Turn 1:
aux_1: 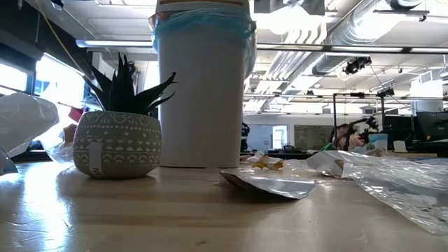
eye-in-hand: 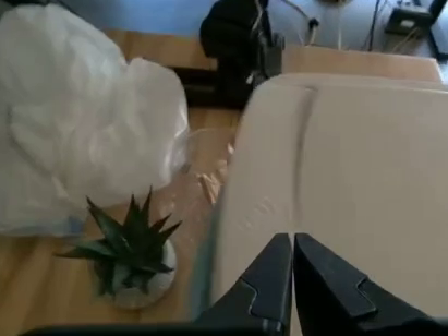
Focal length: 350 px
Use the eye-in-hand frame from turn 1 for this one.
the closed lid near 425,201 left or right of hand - Right
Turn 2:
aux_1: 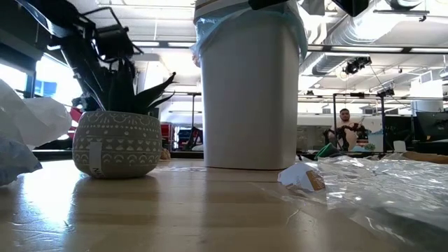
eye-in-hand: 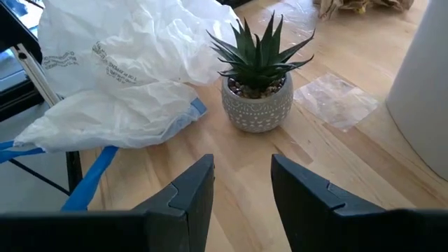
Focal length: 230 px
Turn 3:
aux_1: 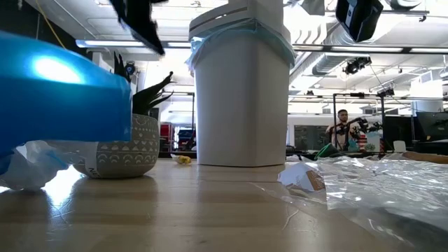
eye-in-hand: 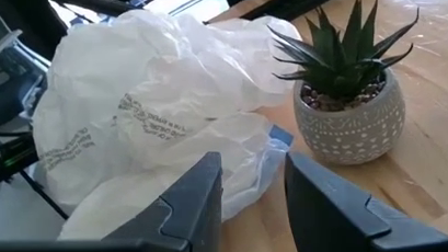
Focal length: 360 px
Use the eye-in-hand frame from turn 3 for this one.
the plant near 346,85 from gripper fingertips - 0.195 m
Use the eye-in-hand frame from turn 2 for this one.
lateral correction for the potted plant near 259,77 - Right
